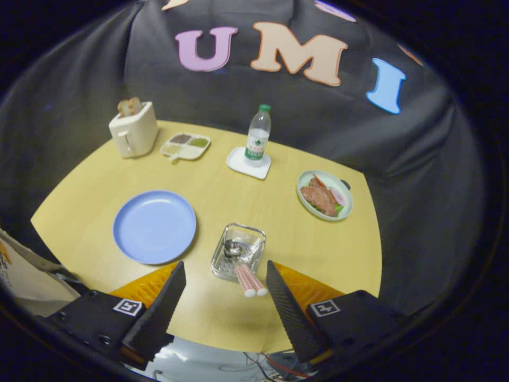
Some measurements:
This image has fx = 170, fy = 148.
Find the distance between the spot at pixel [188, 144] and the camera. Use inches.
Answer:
From the lens, the spot at pixel [188, 144] is about 22.8 inches away.
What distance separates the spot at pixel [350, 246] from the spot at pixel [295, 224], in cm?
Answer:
Between the spot at pixel [350, 246] and the spot at pixel [295, 224], the distance is 18.2 centimeters.
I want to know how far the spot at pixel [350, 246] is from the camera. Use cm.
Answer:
Along the camera's viewing axis, the spot at pixel [350, 246] is 40.7 centimeters out.
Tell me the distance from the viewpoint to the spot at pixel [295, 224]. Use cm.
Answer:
The range from the camera to the spot at pixel [295, 224] is 43.7 centimeters.
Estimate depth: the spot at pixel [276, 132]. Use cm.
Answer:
Relative to the camera, the spot at pixel [276, 132] sits at a depth of 69.7 centimeters.
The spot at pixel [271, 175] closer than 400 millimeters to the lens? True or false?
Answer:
false
